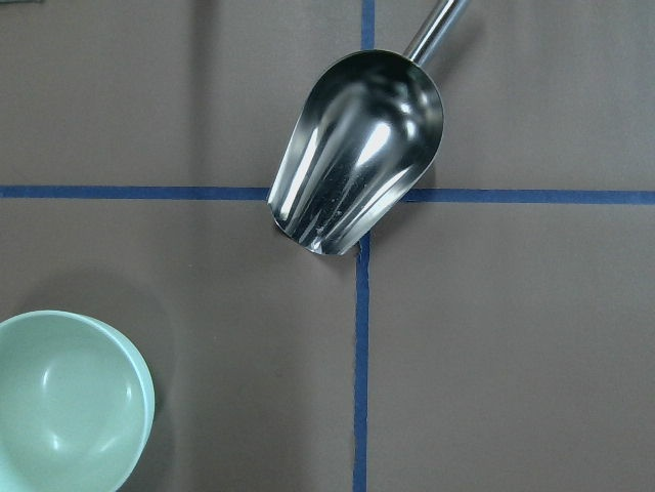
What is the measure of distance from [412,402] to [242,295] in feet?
0.477

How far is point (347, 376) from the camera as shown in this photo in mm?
342

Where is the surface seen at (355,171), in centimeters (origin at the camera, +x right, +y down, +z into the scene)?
(1.9, -5.0, 32.8)

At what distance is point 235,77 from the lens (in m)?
0.354

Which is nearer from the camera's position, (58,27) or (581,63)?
(581,63)

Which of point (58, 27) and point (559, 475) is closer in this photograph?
point (559, 475)

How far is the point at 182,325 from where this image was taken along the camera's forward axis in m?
0.351

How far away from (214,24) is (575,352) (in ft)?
1.168

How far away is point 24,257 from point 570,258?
404 millimetres

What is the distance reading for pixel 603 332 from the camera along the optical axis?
1.092 feet

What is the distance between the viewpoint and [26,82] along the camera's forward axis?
364mm

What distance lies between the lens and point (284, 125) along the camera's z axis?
35.1 cm

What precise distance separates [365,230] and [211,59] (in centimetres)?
17.3

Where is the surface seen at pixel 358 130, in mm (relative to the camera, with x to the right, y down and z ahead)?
(20, -77, 322)

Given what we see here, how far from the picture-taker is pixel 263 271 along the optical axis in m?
0.348

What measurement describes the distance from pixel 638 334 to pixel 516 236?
10.9 cm

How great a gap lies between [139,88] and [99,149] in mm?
55

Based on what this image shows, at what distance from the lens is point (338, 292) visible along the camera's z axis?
345mm

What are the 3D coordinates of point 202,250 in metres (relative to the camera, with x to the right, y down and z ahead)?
(-0.094, 0.005, 0.351)

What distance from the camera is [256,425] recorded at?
1.132 feet

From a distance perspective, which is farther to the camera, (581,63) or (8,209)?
(8,209)
